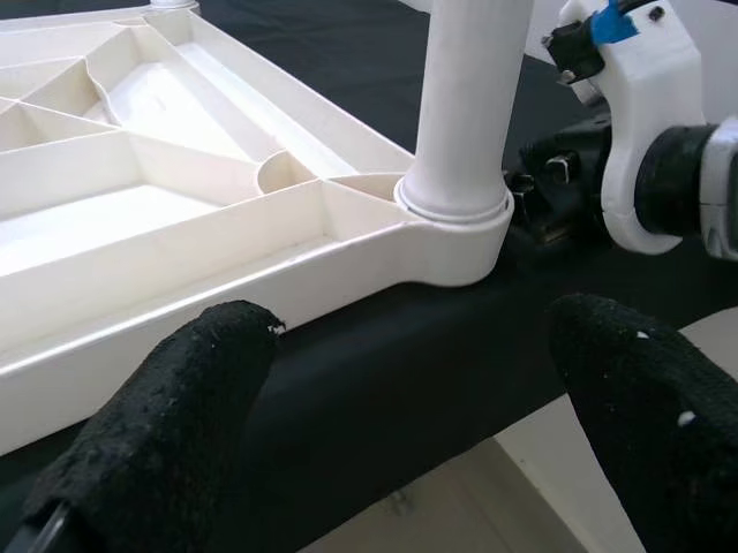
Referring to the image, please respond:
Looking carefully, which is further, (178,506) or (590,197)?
(590,197)

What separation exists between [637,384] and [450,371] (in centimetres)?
17.7

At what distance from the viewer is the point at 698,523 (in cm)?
6.0

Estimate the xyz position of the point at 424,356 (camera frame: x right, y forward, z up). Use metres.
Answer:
(0.026, 0.234, -0.040)

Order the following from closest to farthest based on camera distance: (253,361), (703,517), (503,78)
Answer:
(703,517), (253,361), (503,78)

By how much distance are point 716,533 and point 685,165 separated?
19.8 centimetres

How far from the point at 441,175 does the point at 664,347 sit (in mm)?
175

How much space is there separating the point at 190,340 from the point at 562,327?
71mm

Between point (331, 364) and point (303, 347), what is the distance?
0.053 feet

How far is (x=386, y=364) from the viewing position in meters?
0.22

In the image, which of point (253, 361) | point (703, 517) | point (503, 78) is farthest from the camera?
point (503, 78)

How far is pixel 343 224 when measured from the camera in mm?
272

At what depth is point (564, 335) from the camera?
0.10m

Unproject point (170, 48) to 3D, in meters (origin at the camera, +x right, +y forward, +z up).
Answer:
(-0.203, 0.474, 0.229)

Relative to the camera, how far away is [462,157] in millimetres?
227

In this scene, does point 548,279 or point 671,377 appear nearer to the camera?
point 671,377

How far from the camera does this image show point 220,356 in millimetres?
78

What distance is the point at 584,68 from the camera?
219 mm

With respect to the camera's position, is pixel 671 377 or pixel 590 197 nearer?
pixel 671 377

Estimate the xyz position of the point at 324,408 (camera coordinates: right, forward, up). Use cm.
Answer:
(-2.1, 21.0, -5.9)

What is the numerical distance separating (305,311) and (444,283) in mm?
77

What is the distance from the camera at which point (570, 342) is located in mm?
93

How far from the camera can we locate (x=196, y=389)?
2.69 inches
